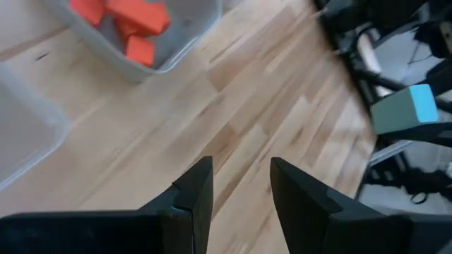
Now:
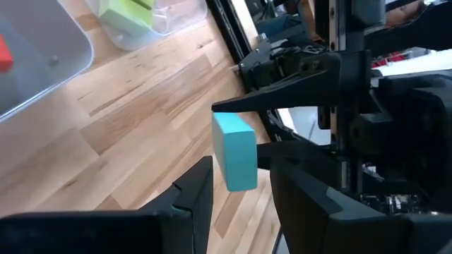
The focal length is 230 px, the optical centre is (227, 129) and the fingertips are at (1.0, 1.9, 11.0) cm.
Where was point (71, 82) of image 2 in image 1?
[204, 37]
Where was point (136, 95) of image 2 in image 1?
[239, 45]
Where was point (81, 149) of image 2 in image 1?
[207, 87]
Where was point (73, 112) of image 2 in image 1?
[199, 61]
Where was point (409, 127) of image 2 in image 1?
out of view
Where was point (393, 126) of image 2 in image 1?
out of view
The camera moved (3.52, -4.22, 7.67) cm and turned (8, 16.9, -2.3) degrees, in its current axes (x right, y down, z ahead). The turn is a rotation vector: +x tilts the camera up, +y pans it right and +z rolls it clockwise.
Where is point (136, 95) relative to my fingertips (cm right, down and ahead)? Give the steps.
Same point in image 1: (239, 45)
Lens distortion: small
With the camera's turn undone = (239, 45) rotated by (-8, -16.9, 2.3) degrees = (174, 78)
Parallax in x = 174 - 136 = 38 px
Pixels from centre = 174 - 227 = -53 px
Depth = (focal length * move right - pixels from centre * move ahead) / parallax = (230 * 3.52 - (-53) * 7.67) / 38 = (809.6 - (-406.51)) / 38 = 1216.11 / 38 = 32.0 cm
Right of the camera = (x - centre x) * depth / focal length = (136 - 227) * 32.0 / 230 = -12.7 cm
Down from the camera = (y - centre y) * depth / focal length = (95 - 129) * 32.0 / 230 = -4.7 cm
From the fingertips = (right, down, depth) - fingertips = (-12.7, -4.7, 32.0) - (1.0, 1.9, 11.0) = (-13.7, -6.6, 21.0) cm
Between the fingers? no
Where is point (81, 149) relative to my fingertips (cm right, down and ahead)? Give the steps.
Same point in image 1: (207, 87)
Lens distortion: small
With the camera's turn undone = (207, 87) rotated by (-8, -16.9, 2.3) degrees = (137, 116)
Parallax in x = 137 - 81 = 56 px
Pixels from centre = 137 - 227 = -90 px
Depth = (focal length * move right - pixels from centre * move ahead) / parallax = (230 * 3.52 - (-90) * 7.67) / 56 = (809.6 - (-690.3)) / 56 = 1499.9 / 56 = 26.8 cm
Right of the camera: about -17.2 cm
Down from the camera: about 2.5 cm
From the fingertips = (right, down, depth) - fingertips = (-17.2, 2.5, 26.8) - (1.0, 1.9, 11.0) = (-18.2, 0.6, 15.8) cm
Between the fingers? no
